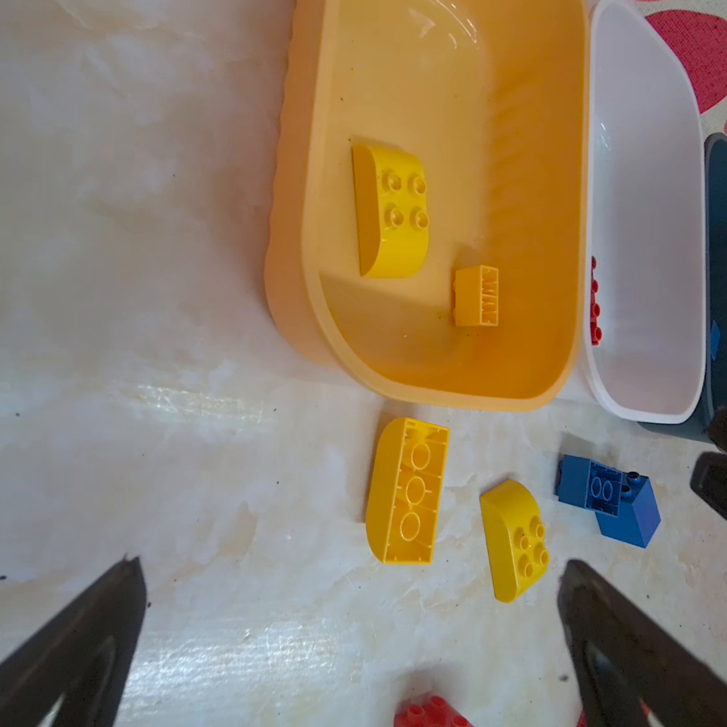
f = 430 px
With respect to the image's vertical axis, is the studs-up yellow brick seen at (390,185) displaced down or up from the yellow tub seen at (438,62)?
Down.
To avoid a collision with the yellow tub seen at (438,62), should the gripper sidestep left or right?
Left.
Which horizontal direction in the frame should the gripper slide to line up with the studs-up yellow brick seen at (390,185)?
Right.
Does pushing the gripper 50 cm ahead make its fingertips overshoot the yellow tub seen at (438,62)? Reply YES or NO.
YES.
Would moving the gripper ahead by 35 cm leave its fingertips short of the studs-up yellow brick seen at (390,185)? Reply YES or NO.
NO.
